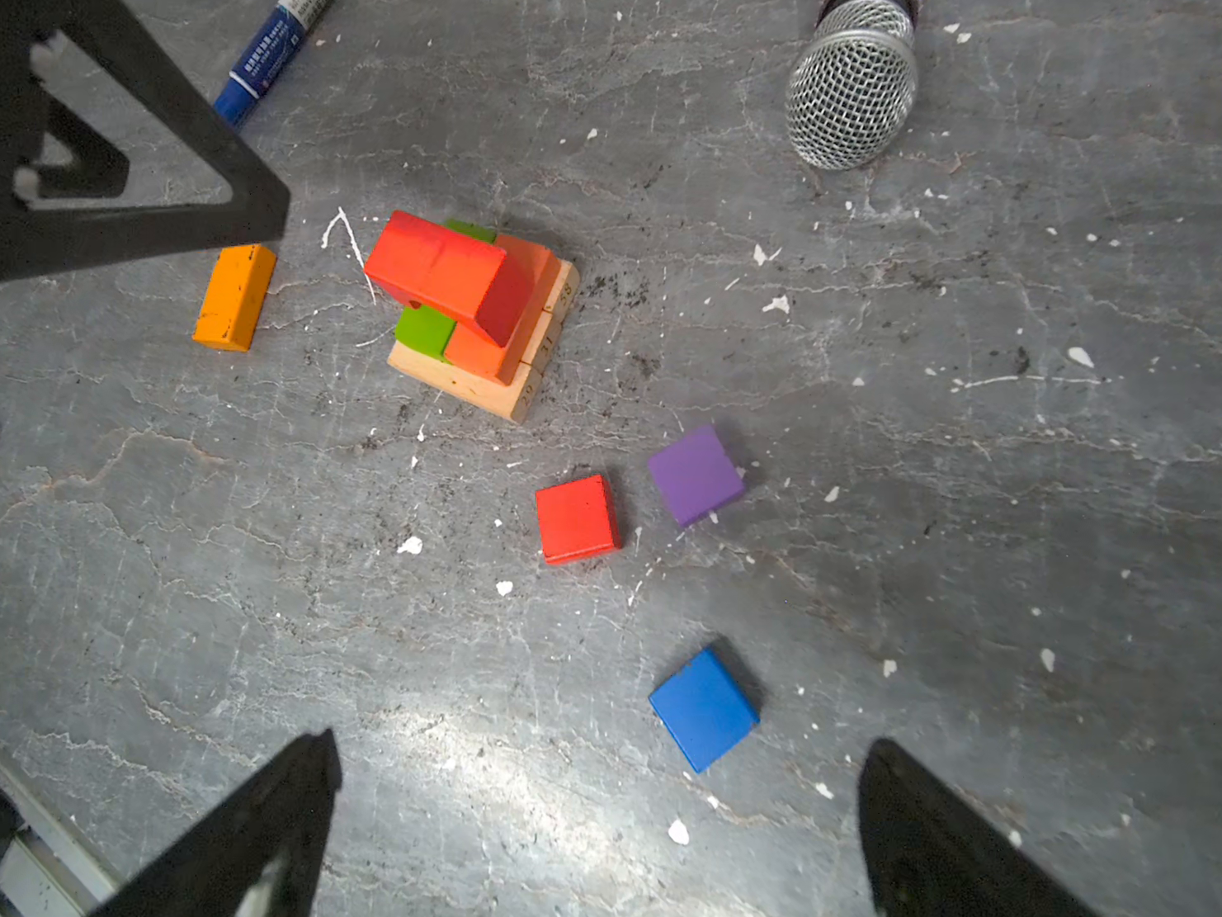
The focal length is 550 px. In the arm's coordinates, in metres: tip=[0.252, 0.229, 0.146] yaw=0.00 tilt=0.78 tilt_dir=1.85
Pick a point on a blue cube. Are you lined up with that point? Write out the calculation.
Blue cube: pixel (710, 718)
Going straight down, the gripper lands at: (676, 680)
Gap right in the picture ≈ 0.012 m
Gap up in the picture ≈ -0.012 m
Picture right, in the arm's axes = (cos(yaw), sin(yaw)) = (cos(0.00), sin(0.00)) = (1.000, 0.000)
Picture up, in the arm's axes = (-sin(yaw), cos(yaw)) = (0.000, 1.000)
Move = gap right × picture right + gap up × picture up = 0.012 × (1.000, 0.000) + (-0.012) × (0.000, 1.000) = (0.012, -0.012) m
Goal = tip + move = (0.252, 0.229) + (0.012, -0.012) = (0.264, 0.217) m
Length of the move = √(0.012² + (-0.012)²) = 0.017 m
Lined up (within 0.02 m)? 0.017 < 0.02, so yes
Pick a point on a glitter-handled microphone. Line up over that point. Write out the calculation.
Glitter-handled microphone: pixel (853, 82)
Going straight down, the gripper lands at: (676, 680)
Gap right in the picture ≈ 0.080 m
Gap up in the picture ≈ 0.204 m
Picture right, in the arm's axes = (cos(yaw), sin(yaw)) = (cos(0.00), sin(0.00)) = (1.000, 0.000)
Picture up, in the arm's axes = (-sin(yaw), cos(yaw)) = (0.000, 1.000)
Move = gap right × picture right + gap up × picture up = 0.080 × (1.000, 0.000) + 0.204 × (0.000, 1.000) = (0.080, 0.204) m
Goal = tip + move = (0.252, 0.229) + (0.080, 0.204) = (0.332, 0.433) m
Length of the move = √(0.080² + 0.204²) = 0.219 m
Already lined up (within 0.02 m)? 0.219 ≥ 0.02, so no
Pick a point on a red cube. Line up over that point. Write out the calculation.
Red cube: pixel (577, 525)
Going straight down, the gripper lands at: (676, 680)
Gap right in the picture ≈ -0.039 m
Gap up in the picture ≈ 0.055 m
Picture right, in the arm's axes = (cos(yaw), sin(yaw)) = (cos(0.00), sin(0.00)) = (1.000, 0.000)
Picture up, in the arm's axes = (-sin(yaw), cos(yaw)) = (0.000, 1.000)
Move = gap right × picture right + gap up × picture up = -0.039 × (1.000, 0.000) + 0.055 × (0.000, 1.000) = (-0.039, 0.055) m
Goal = tip + move = (0.252, 0.229) + (-0.039, 0.055) = (0.213, 0.284) m
Length of the move = √((-0.039)² + 0.055²) = 0.067 m
Already lined up (within 0.02 m)? 0.067 ≥ 0.02, so no
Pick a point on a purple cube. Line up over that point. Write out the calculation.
Purple cube: pixel (693, 470)
Going straight down, the gripper lands at: (676, 680)
Gap right in the picture ≈ 0.010 m
Gap up in the picture ≈ 0.074 m
Picture right, in the arm's axes = (cos(yaw), sin(yaw)) = (cos(0.00), sin(0.00)) = (1.000, 0.000)
Picture up, in the arm's axes = (-sin(yaw), cos(yaw)) = (0.000, 1.000)
Move = gap right × picture right + gap up × picture up = 0.010 × (1.000, 0.000) + 0.074 × (0.000, 1.000) = (0.010, 0.074) m
Goal = tip + move = (0.252, 0.229) + (0.010, 0.074) = (0.262, 0.303) m
Length of the move = √(0.010² + 0.074²) = 0.075 m
Already lined up (within 0.02 m)? 0.075 ≥ 0.02, so no
